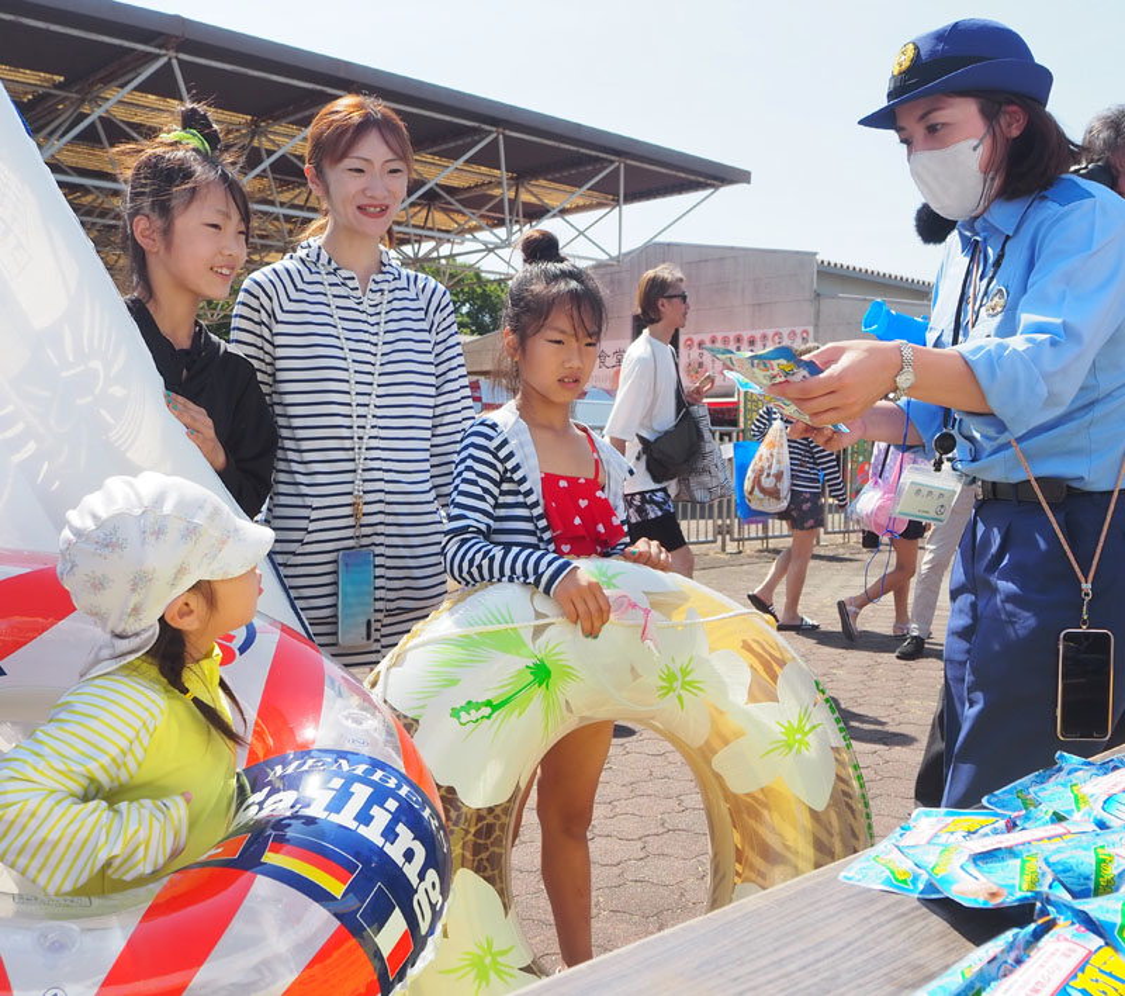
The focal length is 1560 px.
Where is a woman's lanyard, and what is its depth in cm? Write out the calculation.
Position in the image: (355, 400)
Opposite edges: (357, 543), (363, 296)
Size in the image = √((363 − 357)² + (543 − 296)²) = 247 px
Physical size ≈ 40.8 cm
Distance from the camera = focal length × physical size / size in the image = 1560 × 40.8 / 247 = 257.7 cm
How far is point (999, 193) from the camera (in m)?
2.24
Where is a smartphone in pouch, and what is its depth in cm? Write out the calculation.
Position in the image: (1086, 684)
Opposite edges: (1084, 739), (1087, 629)
Size in the image = √((1087 − 1084)² + (739 − 629)²) = 110 px
Physical size ≈ 15.0 cm
Distance from the camera = focal length × physical size / size in the image = 1560 × 15.0 / 110 = 212.7 cm
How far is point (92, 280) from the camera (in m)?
2.00
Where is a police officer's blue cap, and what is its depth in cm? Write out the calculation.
Position in the image: (962, 66)
Opposite edges: (859, 120), (1031, 55)
Size in the image = √((1031 − 859)² + (120 − 55)²) = 184 px
Physical size ≈ 25.6 cm
Distance from the camera = focal length × physical size / size in the image = 1560 × 25.6 / 184 = 217.0 cm
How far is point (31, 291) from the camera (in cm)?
191.8
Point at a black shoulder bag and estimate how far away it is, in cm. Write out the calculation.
Position in the image: (674, 445)
Opposite edges: (660, 483), (678, 370)
Size in the image = √((678 − 660)² + (483 − 370)²) = 114 px
Physical size ≈ 31.1 cm
Distance from the camera = focal length × physical size / size in the image = 1560 × 31.1 / 114 = 425.6 cm
